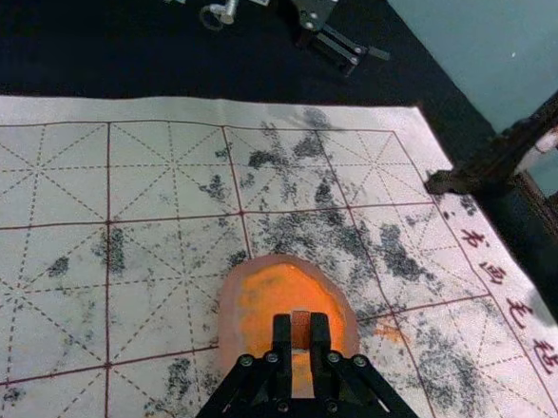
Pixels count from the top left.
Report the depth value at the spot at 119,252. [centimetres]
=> 25.8 cm.
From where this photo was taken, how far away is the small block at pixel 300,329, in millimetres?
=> 155 mm.
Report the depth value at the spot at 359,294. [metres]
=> 0.286 m.
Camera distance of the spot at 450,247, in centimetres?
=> 33.6 cm.
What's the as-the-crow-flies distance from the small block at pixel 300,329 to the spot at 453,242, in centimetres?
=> 24.0 cm.
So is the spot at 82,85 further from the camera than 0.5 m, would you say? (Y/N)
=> N.
